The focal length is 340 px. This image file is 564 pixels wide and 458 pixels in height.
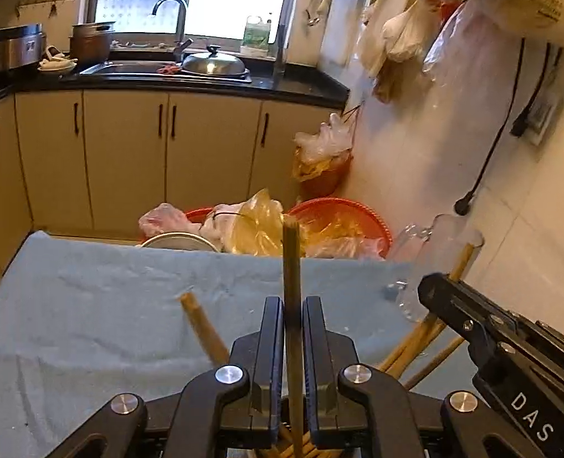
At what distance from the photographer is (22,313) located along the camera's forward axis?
33.4 cm

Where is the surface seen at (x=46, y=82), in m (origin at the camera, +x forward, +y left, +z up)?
(1.040, 0.960, 0.579)

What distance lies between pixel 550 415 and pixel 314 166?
1.18 meters

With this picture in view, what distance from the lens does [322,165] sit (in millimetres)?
1195

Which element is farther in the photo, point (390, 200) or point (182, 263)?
point (390, 200)

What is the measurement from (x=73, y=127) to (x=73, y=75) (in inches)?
9.01

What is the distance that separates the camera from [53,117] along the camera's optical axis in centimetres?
112.1

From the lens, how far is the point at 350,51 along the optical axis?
123.4 centimetres

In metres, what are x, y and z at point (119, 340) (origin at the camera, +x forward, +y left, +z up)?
(0.353, 0.191, -0.131)

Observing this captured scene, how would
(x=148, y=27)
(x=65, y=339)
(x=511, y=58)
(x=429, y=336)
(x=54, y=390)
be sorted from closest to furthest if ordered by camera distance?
1. (x=429, y=336)
2. (x=54, y=390)
3. (x=65, y=339)
4. (x=511, y=58)
5. (x=148, y=27)

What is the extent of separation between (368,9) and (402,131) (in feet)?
1.57

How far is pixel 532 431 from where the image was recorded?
64 millimetres

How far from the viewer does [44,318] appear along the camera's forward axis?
13.42 inches

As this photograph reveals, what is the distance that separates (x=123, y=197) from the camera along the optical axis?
4.602 feet

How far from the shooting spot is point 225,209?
87.7cm

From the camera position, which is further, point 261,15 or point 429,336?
point 261,15

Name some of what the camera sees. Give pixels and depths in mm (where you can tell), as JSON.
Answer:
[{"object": "light blue cloth", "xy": [85, 338], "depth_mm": 340}, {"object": "wooden chopstick", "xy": [292, 270]}]

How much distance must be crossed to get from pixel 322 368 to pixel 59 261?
1.583 feet
